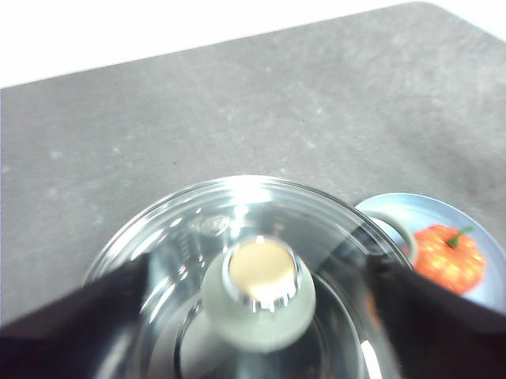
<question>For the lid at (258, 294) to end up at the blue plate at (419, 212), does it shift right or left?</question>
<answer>right</answer>
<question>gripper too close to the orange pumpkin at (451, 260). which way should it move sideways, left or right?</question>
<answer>left</answer>
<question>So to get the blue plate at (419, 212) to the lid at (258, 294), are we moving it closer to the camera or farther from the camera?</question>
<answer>closer</answer>
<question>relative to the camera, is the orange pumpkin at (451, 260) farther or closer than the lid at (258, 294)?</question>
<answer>farther</answer>
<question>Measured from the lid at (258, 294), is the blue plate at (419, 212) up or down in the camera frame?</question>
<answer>up</answer>
